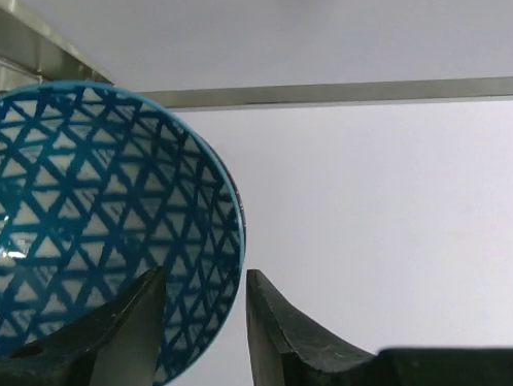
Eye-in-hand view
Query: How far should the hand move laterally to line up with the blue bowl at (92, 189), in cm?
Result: left 5.3
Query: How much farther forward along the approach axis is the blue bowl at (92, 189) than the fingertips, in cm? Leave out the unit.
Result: 4.9
